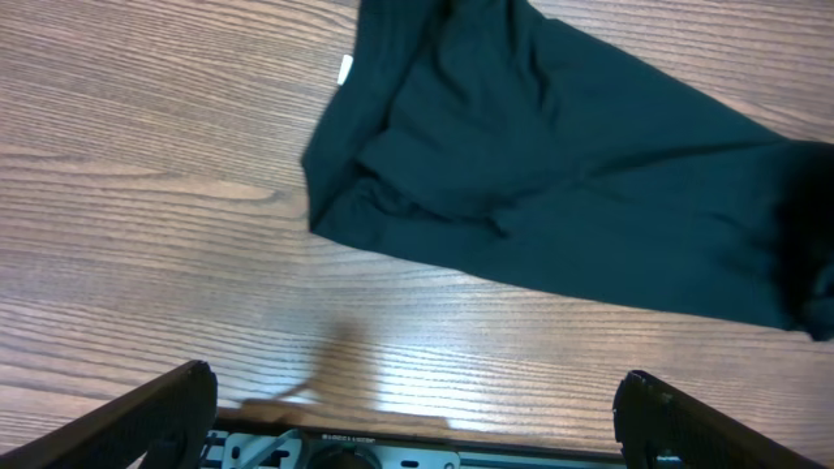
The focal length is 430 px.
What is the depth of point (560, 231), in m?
0.40
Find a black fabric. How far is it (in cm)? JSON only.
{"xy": [523, 163], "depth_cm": 38.5}
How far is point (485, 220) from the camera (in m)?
0.39
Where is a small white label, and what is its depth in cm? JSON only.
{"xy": [345, 57], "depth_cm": 35.6}
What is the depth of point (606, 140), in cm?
39.4
